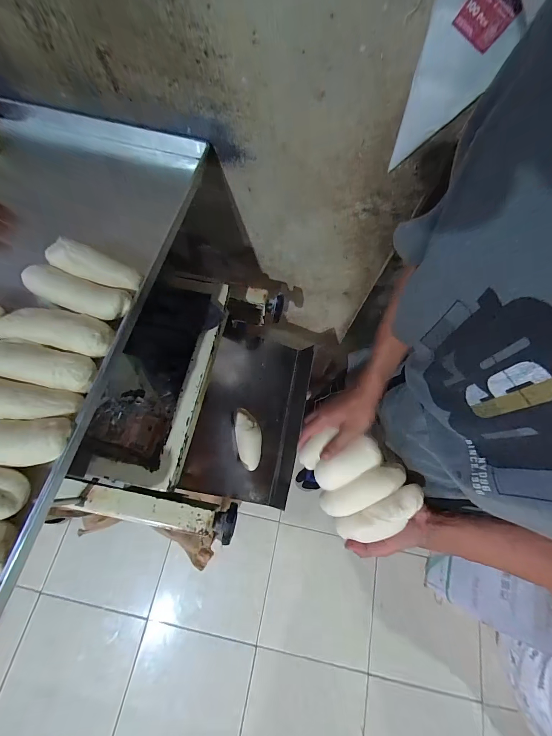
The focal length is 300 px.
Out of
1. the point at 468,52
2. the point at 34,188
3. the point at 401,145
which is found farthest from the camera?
the point at 34,188

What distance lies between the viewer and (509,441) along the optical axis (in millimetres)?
262

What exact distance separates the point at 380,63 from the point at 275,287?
1.612 ft

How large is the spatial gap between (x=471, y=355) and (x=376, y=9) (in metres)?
0.391

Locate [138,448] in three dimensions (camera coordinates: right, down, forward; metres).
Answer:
(-0.232, 0.135, 0.499)

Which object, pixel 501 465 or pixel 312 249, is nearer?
pixel 501 465

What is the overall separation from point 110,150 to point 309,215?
1.230 feet

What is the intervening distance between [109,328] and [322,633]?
129.0cm

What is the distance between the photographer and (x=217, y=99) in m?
0.430

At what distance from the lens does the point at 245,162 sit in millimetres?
510

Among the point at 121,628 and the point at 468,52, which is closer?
the point at 468,52

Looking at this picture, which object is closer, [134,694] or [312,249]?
[312,249]

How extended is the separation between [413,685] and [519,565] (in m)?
1.136

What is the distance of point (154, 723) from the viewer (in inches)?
39.09

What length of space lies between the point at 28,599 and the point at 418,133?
66.46 inches

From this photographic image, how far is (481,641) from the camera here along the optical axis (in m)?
1.093

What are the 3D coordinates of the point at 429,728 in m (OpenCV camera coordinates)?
(0.522, 1.226, 1.005)

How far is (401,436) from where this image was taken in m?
0.438

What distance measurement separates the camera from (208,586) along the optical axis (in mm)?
1116

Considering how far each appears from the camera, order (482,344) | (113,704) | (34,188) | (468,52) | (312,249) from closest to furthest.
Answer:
(482,344), (468,52), (34,188), (312,249), (113,704)

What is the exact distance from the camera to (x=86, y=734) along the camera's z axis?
0.971 m

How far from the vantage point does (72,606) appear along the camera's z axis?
3.461ft

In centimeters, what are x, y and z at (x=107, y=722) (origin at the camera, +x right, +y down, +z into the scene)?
(-56.1, 117.9, 98.5)
